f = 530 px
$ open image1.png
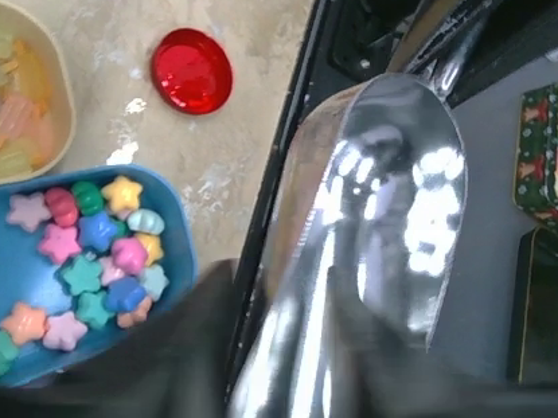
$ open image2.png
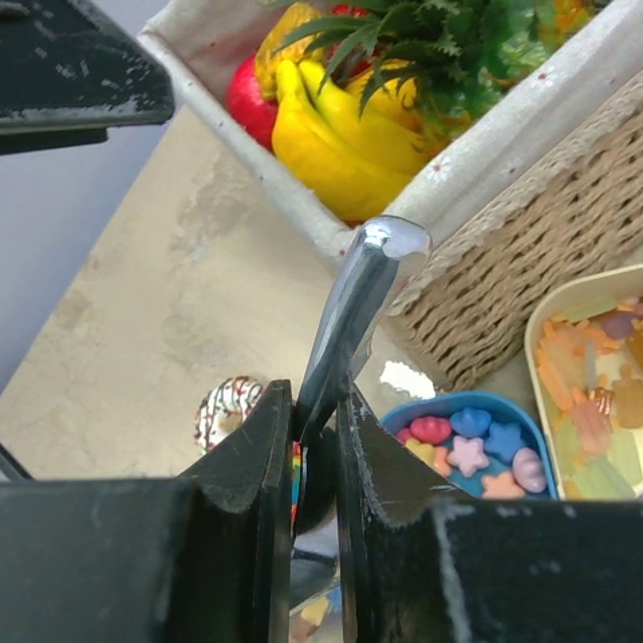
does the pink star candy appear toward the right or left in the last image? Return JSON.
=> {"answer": "right"}
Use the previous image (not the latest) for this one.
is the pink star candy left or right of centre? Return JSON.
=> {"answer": "left"}
